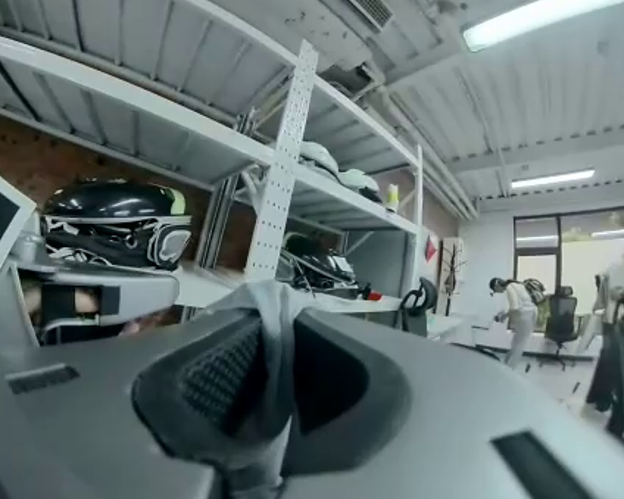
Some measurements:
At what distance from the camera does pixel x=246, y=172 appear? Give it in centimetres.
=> 81.8 centimetres
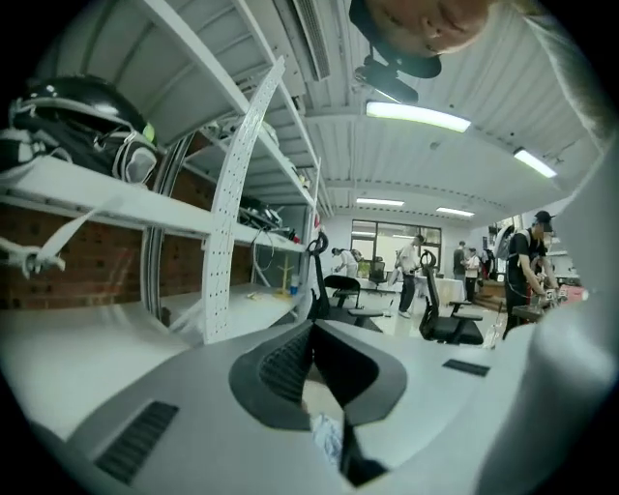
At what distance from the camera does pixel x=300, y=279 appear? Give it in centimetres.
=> 138.4 centimetres
